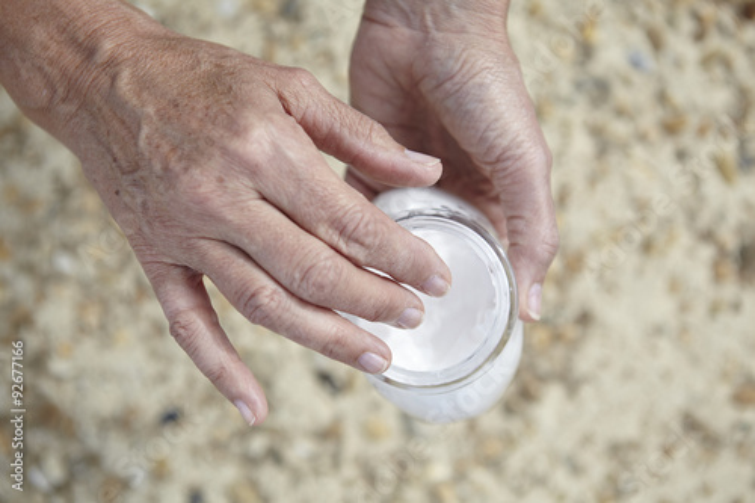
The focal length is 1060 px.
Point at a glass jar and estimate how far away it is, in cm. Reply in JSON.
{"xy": [455, 319], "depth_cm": 44.3}
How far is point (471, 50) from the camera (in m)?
0.481
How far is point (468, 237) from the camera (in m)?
0.443
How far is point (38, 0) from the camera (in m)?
0.457
